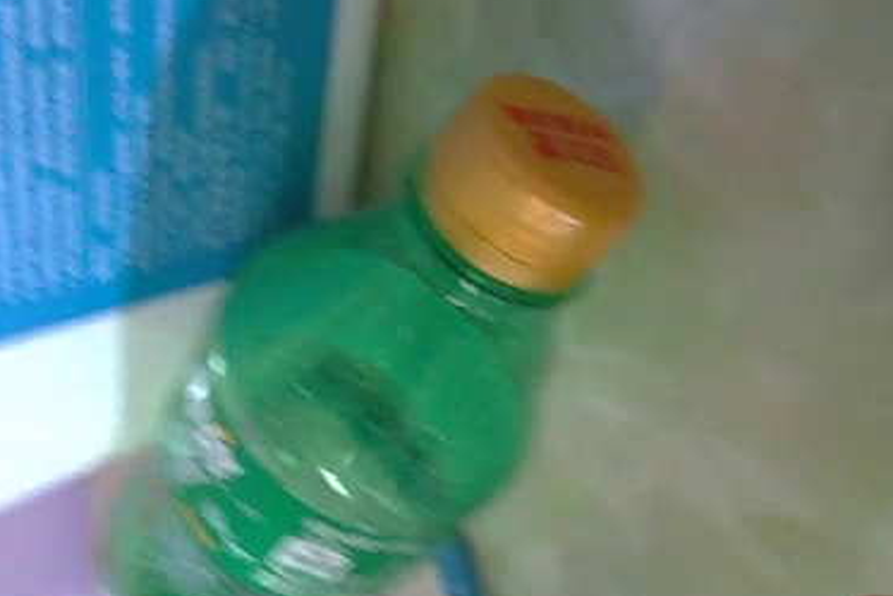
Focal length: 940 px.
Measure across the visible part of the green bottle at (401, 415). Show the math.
True size ≈ 5.7 cm
Endpoints: (253, 258), (483, 502)
Size in pixels = √((483 - 253)² + (502 - 258)²) = 335 px
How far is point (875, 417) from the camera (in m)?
0.131
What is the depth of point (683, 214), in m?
0.148
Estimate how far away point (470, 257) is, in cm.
13.1
